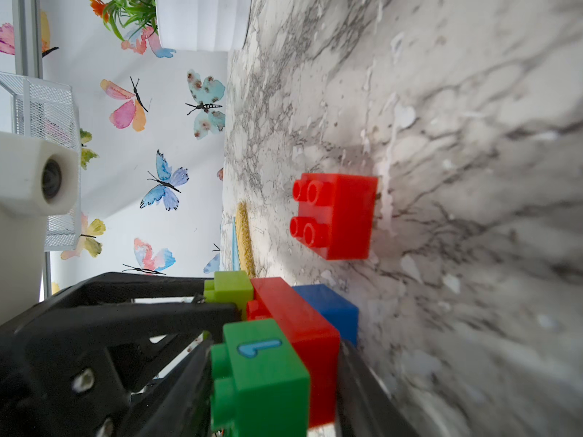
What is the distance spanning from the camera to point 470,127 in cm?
6.9

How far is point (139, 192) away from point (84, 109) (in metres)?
0.201

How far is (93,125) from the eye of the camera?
0.522m

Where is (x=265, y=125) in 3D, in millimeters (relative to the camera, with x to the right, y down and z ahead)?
(-28, -89, 250)

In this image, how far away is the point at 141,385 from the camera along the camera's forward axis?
11.1cm

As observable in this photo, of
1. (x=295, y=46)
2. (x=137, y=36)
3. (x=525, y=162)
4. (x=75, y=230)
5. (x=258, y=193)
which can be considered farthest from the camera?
(x=137, y=36)

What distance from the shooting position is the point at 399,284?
89mm

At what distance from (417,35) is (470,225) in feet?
0.200

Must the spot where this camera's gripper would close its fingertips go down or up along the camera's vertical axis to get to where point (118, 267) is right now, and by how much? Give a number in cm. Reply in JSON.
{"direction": "down", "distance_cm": 6.8}

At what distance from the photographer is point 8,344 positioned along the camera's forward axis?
0.212ft

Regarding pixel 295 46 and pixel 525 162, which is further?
pixel 295 46

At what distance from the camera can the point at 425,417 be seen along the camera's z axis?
0.261 feet

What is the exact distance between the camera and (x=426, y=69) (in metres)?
0.081

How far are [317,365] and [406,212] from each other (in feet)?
0.184

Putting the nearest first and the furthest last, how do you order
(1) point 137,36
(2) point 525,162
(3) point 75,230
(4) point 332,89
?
(2) point 525,162
(4) point 332,89
(3) point 75,230
(1) point 137,36

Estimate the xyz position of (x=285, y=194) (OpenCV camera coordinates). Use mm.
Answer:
(-5, -17, 191)

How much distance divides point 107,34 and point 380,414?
74.7 centimetres

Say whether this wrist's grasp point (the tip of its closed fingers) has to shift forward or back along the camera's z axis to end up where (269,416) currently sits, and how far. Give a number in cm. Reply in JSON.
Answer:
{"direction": "back", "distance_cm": 3.3}

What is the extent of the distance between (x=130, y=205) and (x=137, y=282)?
56.2 cm

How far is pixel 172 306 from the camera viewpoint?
0.316 ft

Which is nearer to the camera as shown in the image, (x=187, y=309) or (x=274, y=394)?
(x=274, y=394)

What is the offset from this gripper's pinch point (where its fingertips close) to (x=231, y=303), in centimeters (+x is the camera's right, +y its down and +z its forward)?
(-2.0, -1.4, 1.7)

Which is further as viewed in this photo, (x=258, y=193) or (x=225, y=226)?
(x=225, y=226)

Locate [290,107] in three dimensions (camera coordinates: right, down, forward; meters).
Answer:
(-0.002, -0.079, 0.187)

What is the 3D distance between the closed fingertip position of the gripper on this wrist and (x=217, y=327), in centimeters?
2.5

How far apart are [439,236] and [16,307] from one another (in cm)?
15.6

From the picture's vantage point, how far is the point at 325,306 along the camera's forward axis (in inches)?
4.28
